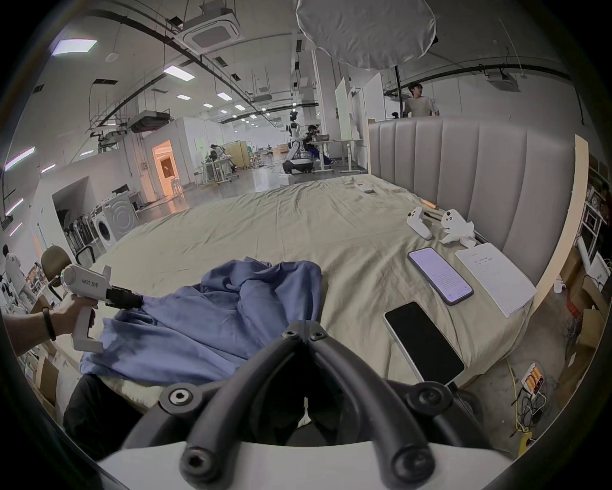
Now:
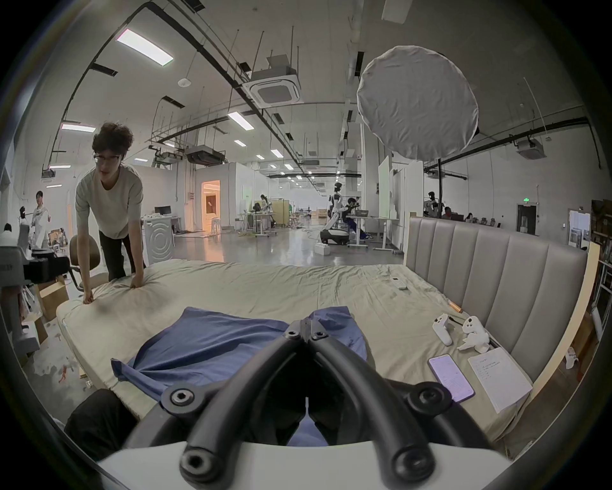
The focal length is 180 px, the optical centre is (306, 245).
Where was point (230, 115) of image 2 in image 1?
[167, 70]
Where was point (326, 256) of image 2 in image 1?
[291, 185]
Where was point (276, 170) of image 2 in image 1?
[227, 115]
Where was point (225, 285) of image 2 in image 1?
[183, 228]
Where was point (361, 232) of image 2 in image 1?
[325, 157]
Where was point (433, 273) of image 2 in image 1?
[400, 176]
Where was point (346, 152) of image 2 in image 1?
[299, 82]
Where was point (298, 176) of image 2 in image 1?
[252, 115]
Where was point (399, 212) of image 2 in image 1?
[361, 132]
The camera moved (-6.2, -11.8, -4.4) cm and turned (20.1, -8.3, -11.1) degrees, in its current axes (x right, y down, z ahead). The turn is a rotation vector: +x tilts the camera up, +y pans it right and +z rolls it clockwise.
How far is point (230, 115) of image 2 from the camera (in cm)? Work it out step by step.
Match in image 1: (167, 70)
Lens distortion: too large to triangulate
Estimated depth ≈ 358.5 cm
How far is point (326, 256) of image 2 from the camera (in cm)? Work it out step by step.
Match in image 1: (291, 185)
Lens distortion: small
Corrected for the turn = (291, 185) rotated by (-20.1, 8.3, 11.1) degrees = (323, 251)
Parallax in y = 251 − 256 = -5 px, too small to triangulate
Estimated depth ≈ 340.0 cm
